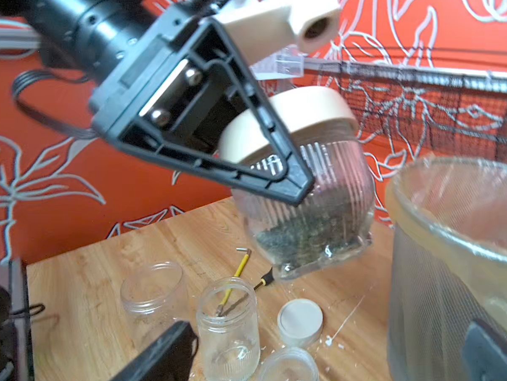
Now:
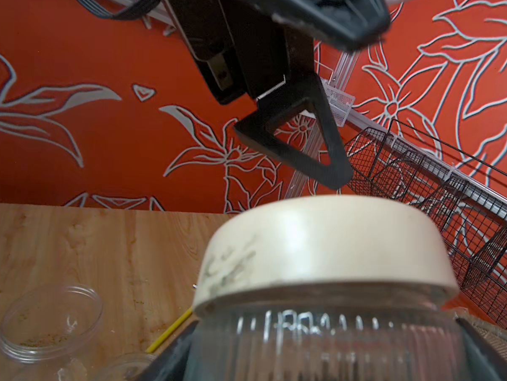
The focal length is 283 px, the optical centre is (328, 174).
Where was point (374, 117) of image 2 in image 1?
[325, 55]
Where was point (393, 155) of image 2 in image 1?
[353, 80]
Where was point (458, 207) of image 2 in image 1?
[417, 95]
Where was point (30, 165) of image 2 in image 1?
[65, 218]
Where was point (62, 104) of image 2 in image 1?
[66, 157]
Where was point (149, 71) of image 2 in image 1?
hidden
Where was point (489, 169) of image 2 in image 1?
[429, 52]
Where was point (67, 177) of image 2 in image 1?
[97, 216]
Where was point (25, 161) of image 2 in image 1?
[59, 216]
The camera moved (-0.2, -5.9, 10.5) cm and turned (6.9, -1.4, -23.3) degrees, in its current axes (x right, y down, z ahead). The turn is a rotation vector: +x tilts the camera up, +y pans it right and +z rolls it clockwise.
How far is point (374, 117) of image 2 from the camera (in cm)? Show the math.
Match in image 1: (325, 55)
Lens distortion: small, but non-square pixels can throw off triangulation
Depth by eye ~ 78.3 cm
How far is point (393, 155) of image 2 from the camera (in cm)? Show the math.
Match in image 1: (353, 80)
Lens distortion: small, but non-square pixels can throw off triangulation
Depth by eye ~ 71.1 cm
